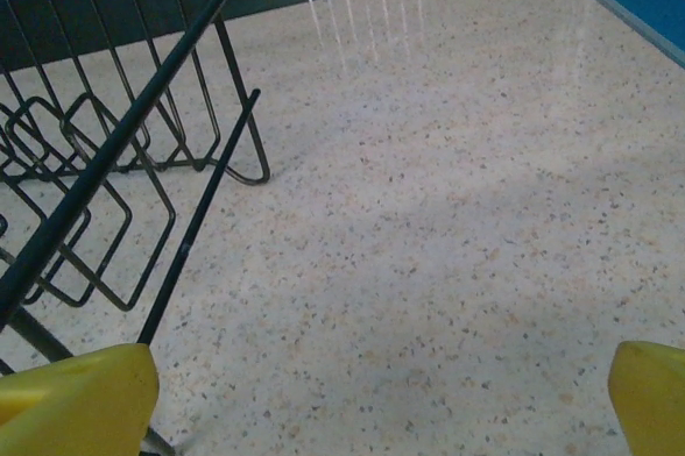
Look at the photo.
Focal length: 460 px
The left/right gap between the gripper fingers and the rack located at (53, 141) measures 25 cm to the left.
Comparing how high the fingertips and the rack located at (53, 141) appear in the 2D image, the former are lower.
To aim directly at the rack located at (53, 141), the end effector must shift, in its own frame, down.
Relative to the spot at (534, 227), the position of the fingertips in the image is lower.
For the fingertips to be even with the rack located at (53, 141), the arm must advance 27 cm.
